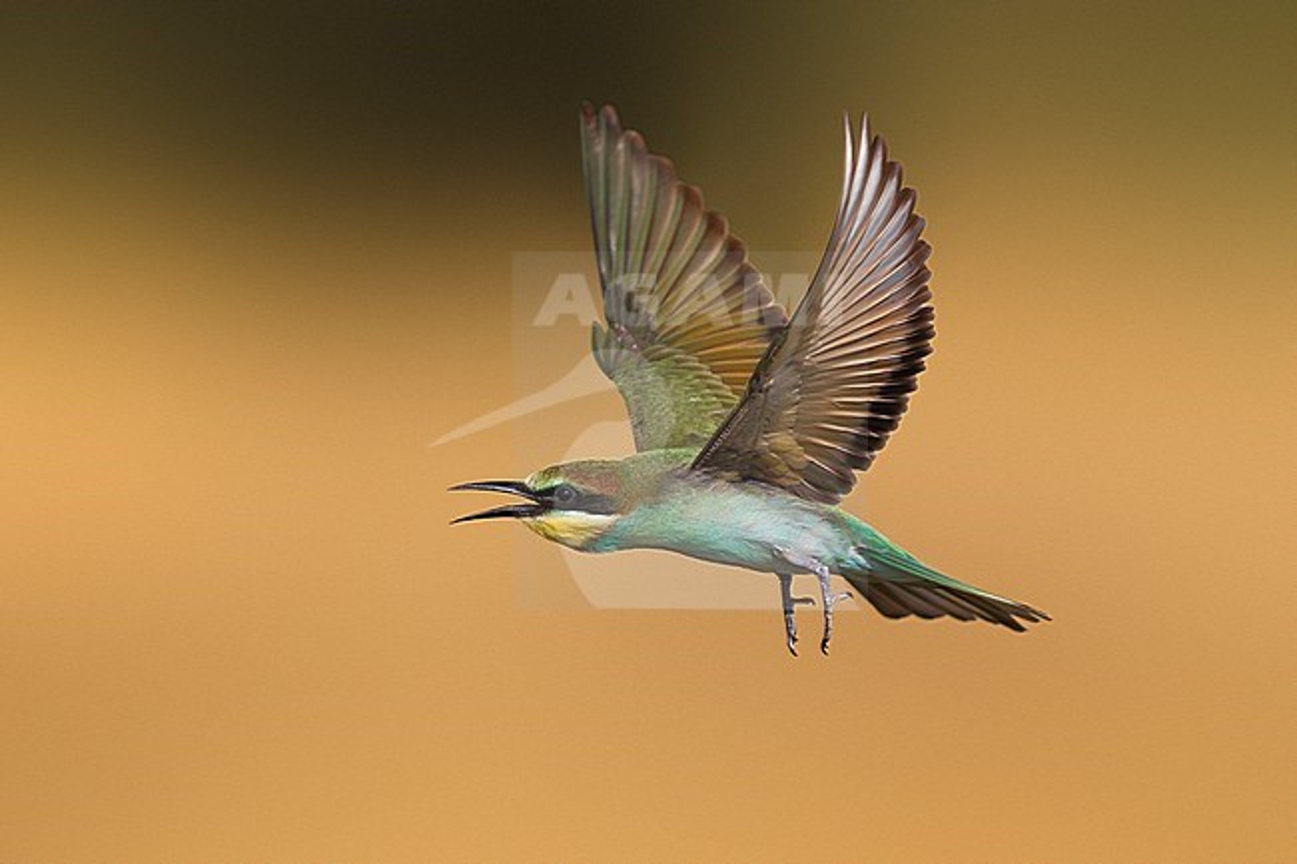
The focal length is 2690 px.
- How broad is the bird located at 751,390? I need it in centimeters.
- 23.4 centimeters
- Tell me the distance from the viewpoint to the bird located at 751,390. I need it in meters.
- 1.048 meters
